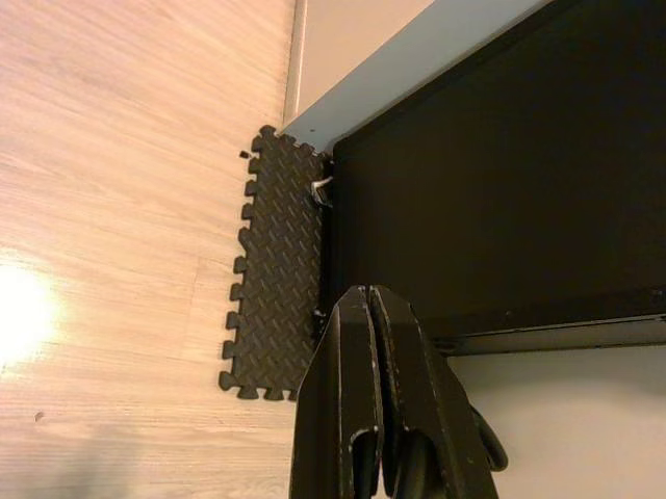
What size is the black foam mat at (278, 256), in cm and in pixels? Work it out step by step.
Actual size ~ 56.4 cm
Edges: (263, 396), (291, 137)
Apparent size = sqrt((291 - 263)**2 + (396 - 137)**2) = 261 px
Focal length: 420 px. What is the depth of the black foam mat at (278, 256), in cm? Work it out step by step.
Distance = focal length * actual size / apparent size = 420 * 56.4 / 261 = 90.8 cm
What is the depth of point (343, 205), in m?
0.892
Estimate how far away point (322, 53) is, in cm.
88.6
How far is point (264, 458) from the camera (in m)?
0.767
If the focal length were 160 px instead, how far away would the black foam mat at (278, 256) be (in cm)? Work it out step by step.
Distance = focal length * actual size / apparent size = 160 * 56.4 / 261 = 34.6 cm
